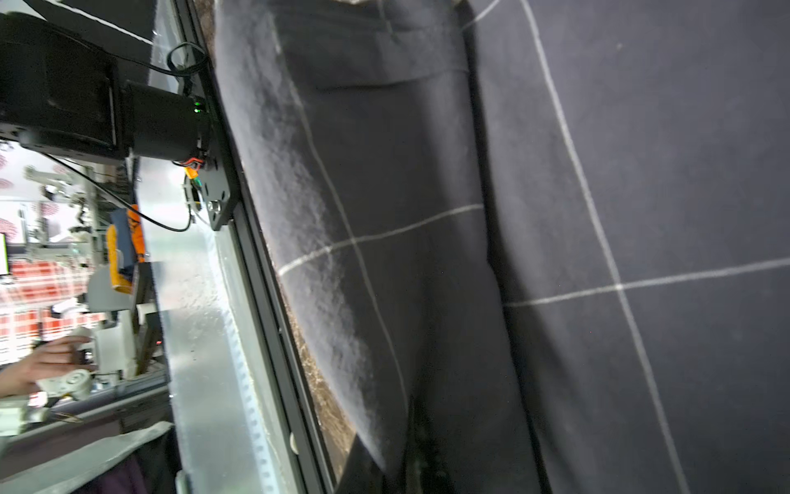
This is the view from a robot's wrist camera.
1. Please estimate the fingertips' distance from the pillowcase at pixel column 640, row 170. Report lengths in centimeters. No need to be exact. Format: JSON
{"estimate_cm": 10}
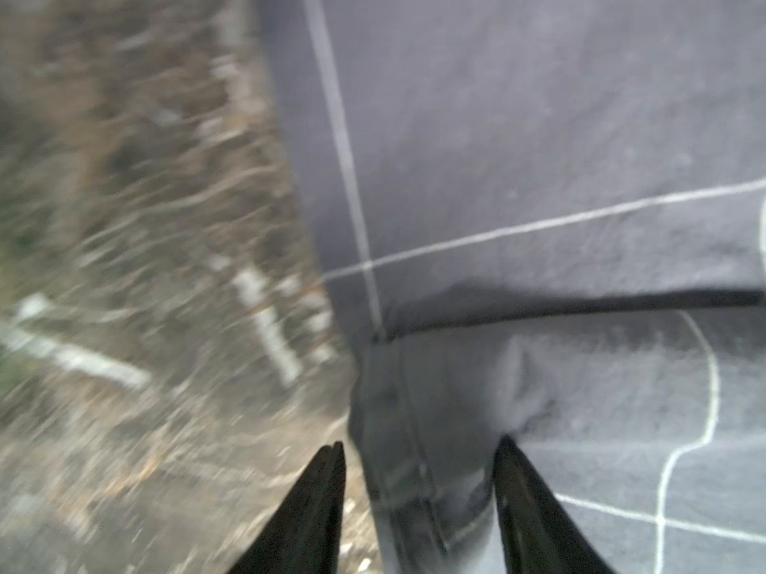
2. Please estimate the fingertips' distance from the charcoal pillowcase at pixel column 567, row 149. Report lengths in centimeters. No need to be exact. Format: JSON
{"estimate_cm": 9}
